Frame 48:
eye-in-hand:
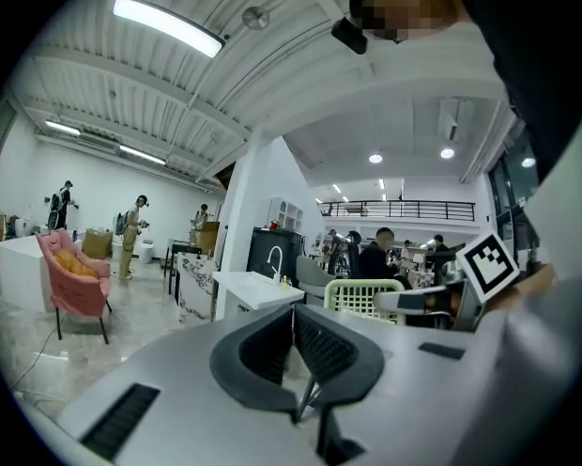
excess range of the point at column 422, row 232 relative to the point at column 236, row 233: 3.0 m
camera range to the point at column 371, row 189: 6.5 m
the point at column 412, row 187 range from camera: 5.1 m
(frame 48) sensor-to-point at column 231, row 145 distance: 2.4 m
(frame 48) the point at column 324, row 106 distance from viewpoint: 1.2 m
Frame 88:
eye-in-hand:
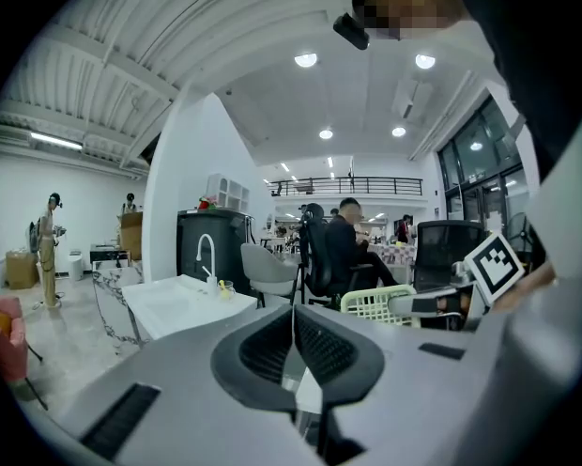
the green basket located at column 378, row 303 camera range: 0.2 m
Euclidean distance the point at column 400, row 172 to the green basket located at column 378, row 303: 7.4 m
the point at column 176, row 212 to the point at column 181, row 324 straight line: 1.0 m
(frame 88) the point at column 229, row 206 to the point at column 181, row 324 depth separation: 2.2 m
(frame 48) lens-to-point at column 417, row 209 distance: 4.8 m
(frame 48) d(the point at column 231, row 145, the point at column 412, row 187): 7.2 m
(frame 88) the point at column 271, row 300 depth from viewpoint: 1.7 m
